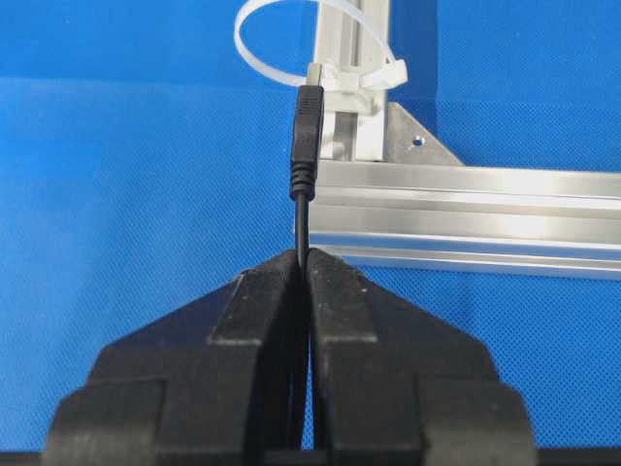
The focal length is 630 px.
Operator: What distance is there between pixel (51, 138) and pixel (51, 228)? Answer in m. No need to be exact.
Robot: 0.05m
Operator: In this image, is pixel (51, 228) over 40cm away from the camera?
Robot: No
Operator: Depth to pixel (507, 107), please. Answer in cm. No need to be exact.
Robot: 27cm
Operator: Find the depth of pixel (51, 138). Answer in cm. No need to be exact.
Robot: 28cm
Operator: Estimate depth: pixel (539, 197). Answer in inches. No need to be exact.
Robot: 9in
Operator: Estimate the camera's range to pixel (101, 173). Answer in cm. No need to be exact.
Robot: 27cm
